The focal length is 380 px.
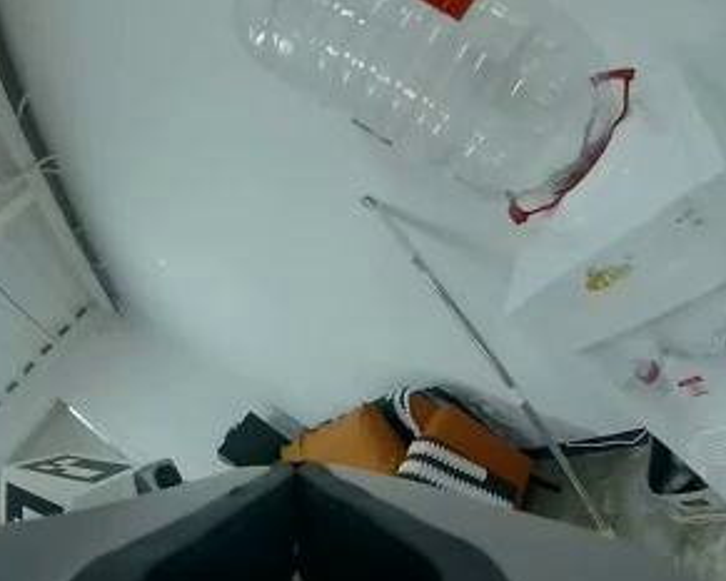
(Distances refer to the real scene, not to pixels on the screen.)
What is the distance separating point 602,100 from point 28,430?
4.201 metres

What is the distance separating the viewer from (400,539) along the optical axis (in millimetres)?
71

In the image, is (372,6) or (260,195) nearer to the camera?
(372,6)

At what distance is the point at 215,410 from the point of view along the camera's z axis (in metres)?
3.098

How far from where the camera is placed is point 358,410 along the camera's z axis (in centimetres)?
129.0

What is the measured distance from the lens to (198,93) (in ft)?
2.713

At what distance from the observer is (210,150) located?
977 mm

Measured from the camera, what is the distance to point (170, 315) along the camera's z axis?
8.168 feet

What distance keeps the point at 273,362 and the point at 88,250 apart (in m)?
1.780

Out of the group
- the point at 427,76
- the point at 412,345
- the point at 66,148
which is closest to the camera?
the point at 427,76

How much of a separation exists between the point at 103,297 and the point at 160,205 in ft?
7.218

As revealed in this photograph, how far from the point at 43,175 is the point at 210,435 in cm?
244.6

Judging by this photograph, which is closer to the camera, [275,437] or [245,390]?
[275,437]

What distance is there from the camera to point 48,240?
211.0cm

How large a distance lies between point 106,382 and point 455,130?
143.61 inches

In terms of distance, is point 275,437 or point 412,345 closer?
point 412,345

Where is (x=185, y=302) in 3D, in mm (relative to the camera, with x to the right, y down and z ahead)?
(-1048, 79, 2081)

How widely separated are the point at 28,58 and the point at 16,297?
190.3 cm

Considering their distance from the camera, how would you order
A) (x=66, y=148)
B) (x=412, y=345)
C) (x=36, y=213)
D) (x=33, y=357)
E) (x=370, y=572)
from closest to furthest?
(x=370, y=572)
(x=412, y=345)
(x=66, y=148)
(x=36, y=213)
(x=33, y=357)

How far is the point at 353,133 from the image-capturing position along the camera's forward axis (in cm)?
73.3

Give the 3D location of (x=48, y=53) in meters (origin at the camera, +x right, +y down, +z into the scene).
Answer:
(-1.103, -0.874, 0.932)

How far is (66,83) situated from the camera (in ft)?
3.371

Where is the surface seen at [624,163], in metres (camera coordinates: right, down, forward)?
(0.273, -0.127, 0.351)
